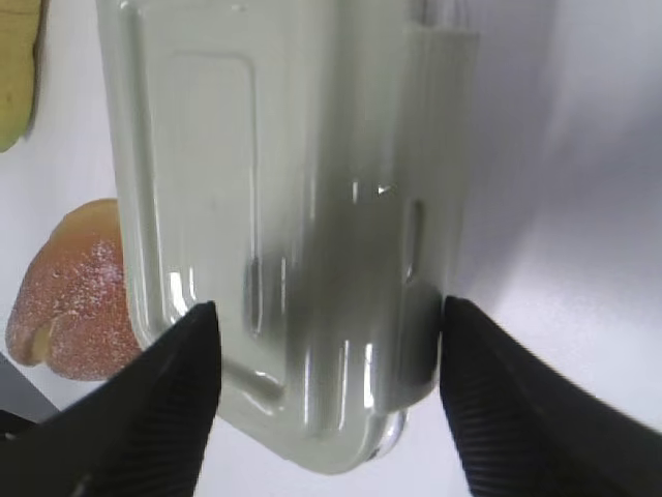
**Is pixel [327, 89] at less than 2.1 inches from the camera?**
no

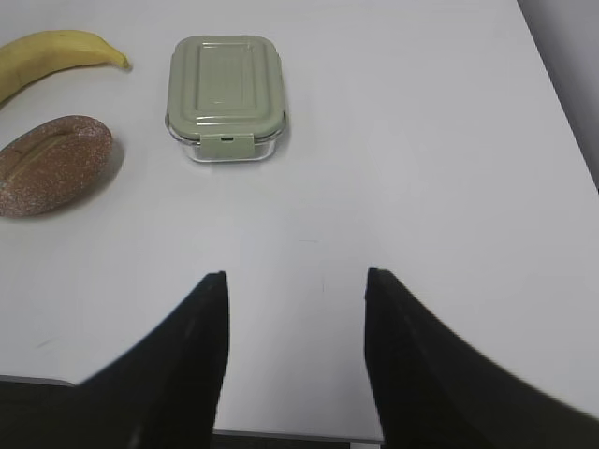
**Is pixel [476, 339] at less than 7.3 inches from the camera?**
no

